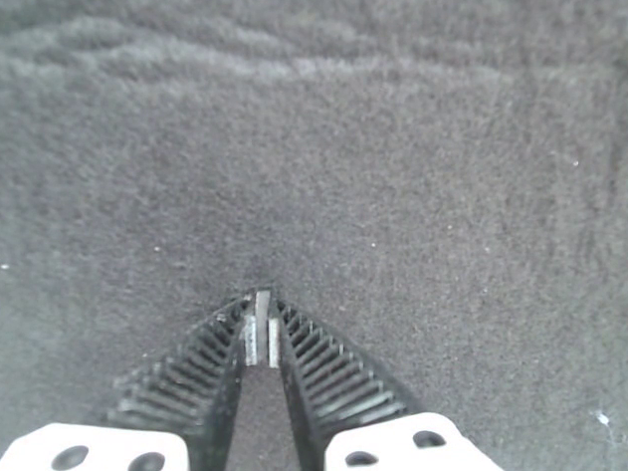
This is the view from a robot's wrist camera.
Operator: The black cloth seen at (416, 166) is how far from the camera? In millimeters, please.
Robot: approx. 142 mm
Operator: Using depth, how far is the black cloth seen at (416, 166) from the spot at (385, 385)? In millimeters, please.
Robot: approx. 75 mm
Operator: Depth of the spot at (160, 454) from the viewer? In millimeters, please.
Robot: approx. 70 mm
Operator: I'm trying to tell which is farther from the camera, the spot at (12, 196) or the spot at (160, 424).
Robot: the spot at (12, 196)
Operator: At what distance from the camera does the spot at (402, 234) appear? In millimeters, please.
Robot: approx. 147 mm
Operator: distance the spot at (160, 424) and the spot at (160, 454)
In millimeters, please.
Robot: approx. 11 mm
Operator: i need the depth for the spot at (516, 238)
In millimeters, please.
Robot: approx. 151 mm
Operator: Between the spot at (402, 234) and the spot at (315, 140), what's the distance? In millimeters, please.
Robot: approx. 41 mm
